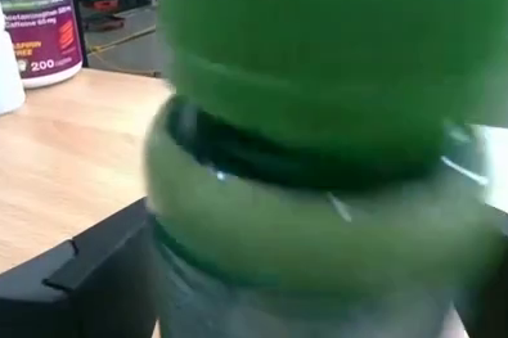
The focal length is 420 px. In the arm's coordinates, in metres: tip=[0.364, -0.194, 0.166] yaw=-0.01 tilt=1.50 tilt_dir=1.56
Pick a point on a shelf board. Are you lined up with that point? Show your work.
Shelf board: at (1, 181)
Spot straight below the gripper: (303, 294)
Error right in the image ~ -0.119 m
Error up in the image ~ 0.051 m
Image right, in the arm's axes = (cos(yaw), sin(yaw)) = (cos(-0.01), sin(-0.01)) = (1.000, -0.010)
Image up, in the arm's axes = (-sin(yaw), cos(yaw)) = (0.010, 1.000)
Move = error right * image right + error up * image up = -0.119 * (1.000, -0.010) + 0.051 * (0.010, 1.000) = (-0.118, 0.052) m
Goal = tip + move = (0.364, -0.194) + (-0.118, 0.052) = (0.246, -0.142) m
Length of the move = sqrt((-0.118)**2 + 0.052**2) = 0.129 m
Lined up (within 0.02 m)? 0.129 >= 0.02, so no
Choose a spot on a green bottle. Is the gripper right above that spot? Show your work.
Green bottle: at (336, 91)
Spot straight below the gripper: (303, 294)
Error right in the image ~ -0.002 m
Error up in the image ~ -0.042 m, ignoring height (the point only appears above the landing spot because of the viewpoint)
Image right, in the arm's axes = (cos(yaw), sin(yaw)) = (cos(-0.01), sin(-0.01)) = (1.000, -0.010)
Image up, in the arm's axes = (-sin(yaw), cos(yaw)) = (0.010, 1.000)
Move = error right * image right + error up * image up = -0.002 * (1.000, -0.010) + (-0.042) * (0.010, 1.000) = (-0.002, -0.042) m
Goal = tip + move = (0.364, -0.194) + (-0.002, -0.042) = (0.362, -0.236) m
Length of the move = sqrt((-0.002)**2 + (-0.042)**2) = 0.042 m
Lined up (within 0.02 m)? 0.042 >= 0.02, so no
